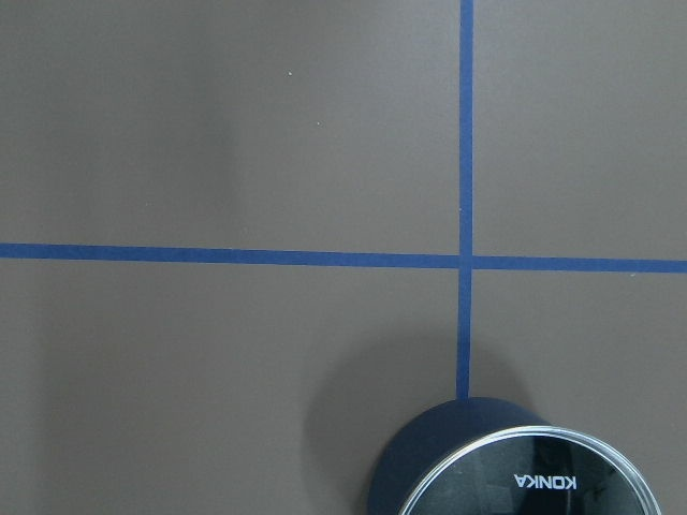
Depth reading at point (662,264)? Roughly is fine. approximately 39 centimetres
Point (156,210) is less than 90 centimetres from camera, true? yes
Quick one: depth of point (410,273)? Roughly is fine. approximately 37 centimetres
Camera distance of point (557,258)? Roughly is fine. approximately 38 centimetres
please estimate depth for point (355,83)
Roughly is fine. approximately 36 centimetres
